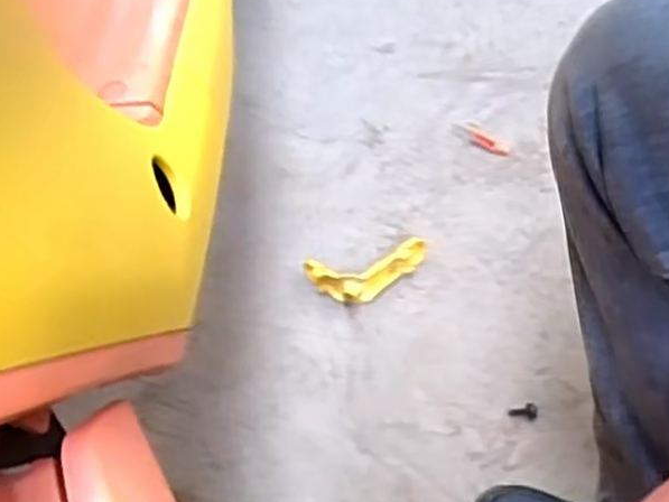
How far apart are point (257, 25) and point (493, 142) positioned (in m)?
0.405

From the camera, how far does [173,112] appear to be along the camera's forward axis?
633mm

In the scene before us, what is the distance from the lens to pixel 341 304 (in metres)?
0.843

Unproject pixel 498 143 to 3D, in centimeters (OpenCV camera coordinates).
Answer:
(18.8, -12.3, 97.9)

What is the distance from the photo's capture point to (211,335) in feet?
2.761

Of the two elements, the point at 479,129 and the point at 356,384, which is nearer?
the point at 356,384

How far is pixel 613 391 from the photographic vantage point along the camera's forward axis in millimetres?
468

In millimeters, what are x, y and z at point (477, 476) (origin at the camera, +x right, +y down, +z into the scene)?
(121, 191, 717)

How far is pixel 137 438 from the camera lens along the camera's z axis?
49.1 centimetres

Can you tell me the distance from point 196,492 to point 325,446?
11.8 centimetres

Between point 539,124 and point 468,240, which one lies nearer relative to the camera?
point 468,240

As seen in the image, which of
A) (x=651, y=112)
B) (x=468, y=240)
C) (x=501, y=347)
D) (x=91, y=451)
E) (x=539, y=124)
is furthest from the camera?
(x=539, y=124)

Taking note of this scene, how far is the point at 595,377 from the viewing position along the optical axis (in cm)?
47.6

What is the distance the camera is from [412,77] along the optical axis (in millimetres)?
1085

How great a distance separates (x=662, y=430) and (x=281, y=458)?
39.0cm

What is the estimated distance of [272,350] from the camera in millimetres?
827

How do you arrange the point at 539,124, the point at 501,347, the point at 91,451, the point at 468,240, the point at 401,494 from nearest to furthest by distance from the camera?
the point at 91,451 < the point at 401,494 < the point at 501,347 < the point at 468,240 < the point at 539,124

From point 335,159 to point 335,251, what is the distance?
144 millimetres

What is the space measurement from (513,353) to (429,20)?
1.791ft

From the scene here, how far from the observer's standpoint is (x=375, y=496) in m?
0.722

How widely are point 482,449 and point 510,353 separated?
10.5cm

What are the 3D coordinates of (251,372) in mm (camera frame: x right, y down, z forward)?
(-79, 116, 818)
